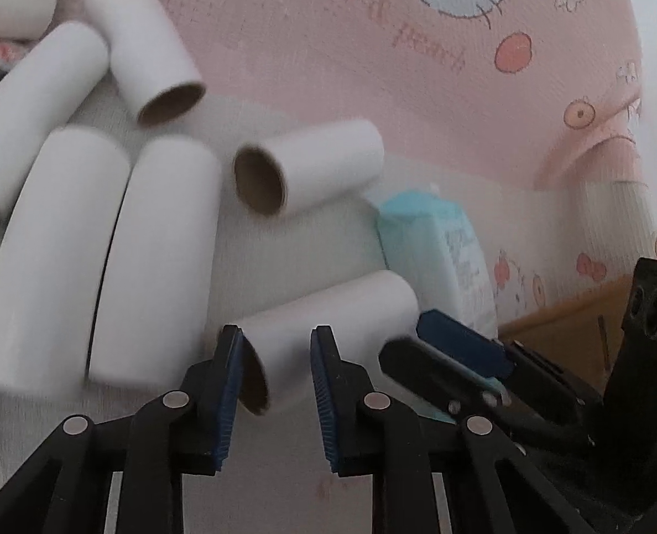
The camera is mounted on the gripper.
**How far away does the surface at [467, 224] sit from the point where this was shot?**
24.5 cm

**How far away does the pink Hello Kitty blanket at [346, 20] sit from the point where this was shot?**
23.4 cm

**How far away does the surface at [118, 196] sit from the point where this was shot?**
11.5 cm

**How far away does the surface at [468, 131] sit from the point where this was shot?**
38.6 cm

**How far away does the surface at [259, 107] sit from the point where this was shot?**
21.9 cm

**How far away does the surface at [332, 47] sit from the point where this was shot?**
25.0 cm

